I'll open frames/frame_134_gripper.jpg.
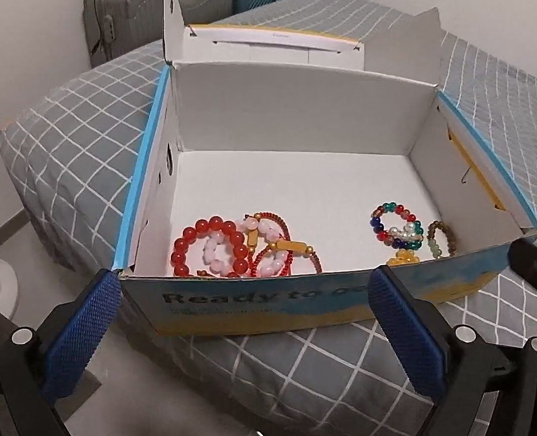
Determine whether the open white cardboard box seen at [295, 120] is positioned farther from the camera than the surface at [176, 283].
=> Yes
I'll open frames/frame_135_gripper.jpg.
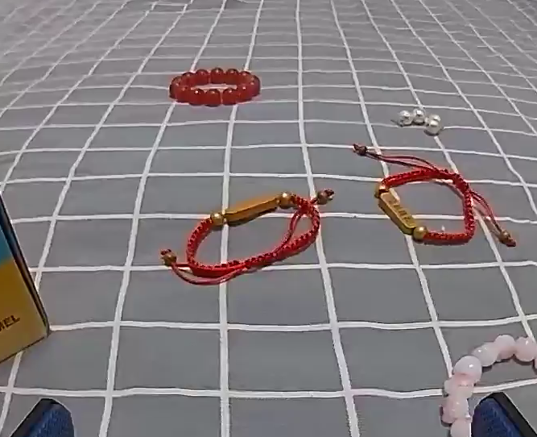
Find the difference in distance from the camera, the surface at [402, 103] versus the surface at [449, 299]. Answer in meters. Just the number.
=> 0.164
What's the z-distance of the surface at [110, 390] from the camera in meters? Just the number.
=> 0.191
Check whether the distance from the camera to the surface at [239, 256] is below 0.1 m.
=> No
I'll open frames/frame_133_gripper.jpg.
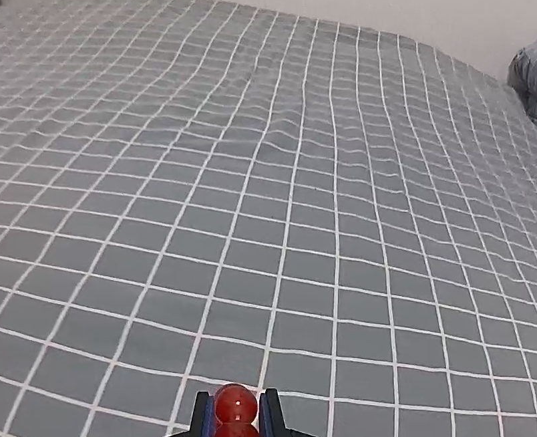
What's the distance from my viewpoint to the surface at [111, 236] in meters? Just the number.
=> 0.339
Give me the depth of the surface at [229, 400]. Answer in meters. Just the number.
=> 0.112
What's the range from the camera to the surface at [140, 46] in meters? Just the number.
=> 0.727
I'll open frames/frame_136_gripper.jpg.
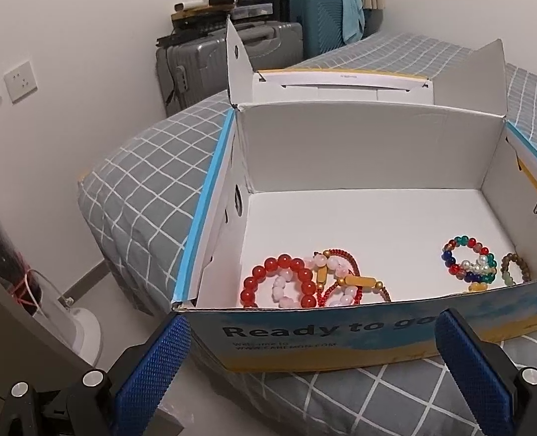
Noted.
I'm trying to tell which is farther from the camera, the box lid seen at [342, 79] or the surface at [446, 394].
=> box lid seen at [342, 79]
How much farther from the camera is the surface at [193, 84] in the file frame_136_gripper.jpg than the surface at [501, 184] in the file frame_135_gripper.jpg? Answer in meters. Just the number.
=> 0.463
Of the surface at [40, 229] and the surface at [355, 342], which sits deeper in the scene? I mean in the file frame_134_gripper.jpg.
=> surface at [40, 229]
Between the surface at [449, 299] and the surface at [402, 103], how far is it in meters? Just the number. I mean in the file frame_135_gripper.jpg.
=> 0.214
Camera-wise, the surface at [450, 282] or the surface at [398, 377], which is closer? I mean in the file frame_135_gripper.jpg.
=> surface at [398, 377]
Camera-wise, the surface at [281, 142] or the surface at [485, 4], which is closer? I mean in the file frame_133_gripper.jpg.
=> surface at [281, 142]
